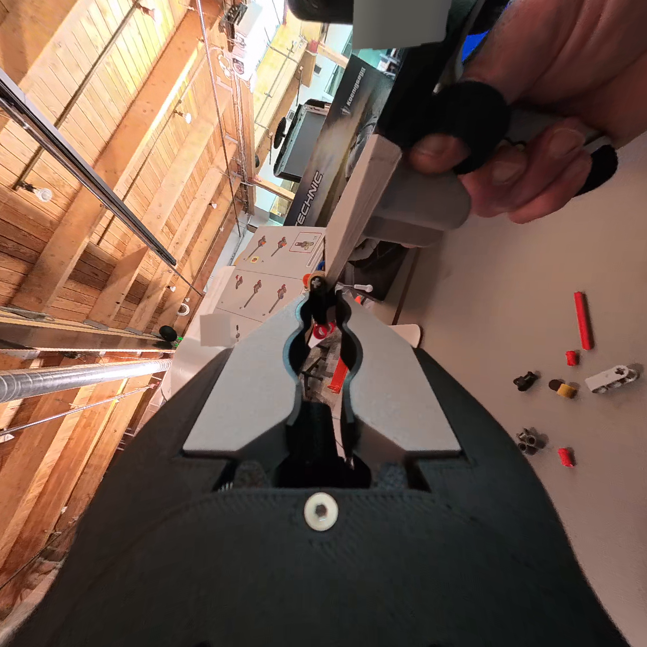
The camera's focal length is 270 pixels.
Tell me how far into the scene pixel (x=79, y=193) sits, measured from the camera. Answer in cm. Answer in JSON.
=> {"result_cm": 298}
What's the z-distance of pixel (x=101, y=276) from the camera in cm? Answer in JSON.
=> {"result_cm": 394}
What distance separates pixel (x=628, y=498) from the camera in cm? Answer in JSON.
=> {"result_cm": 14}
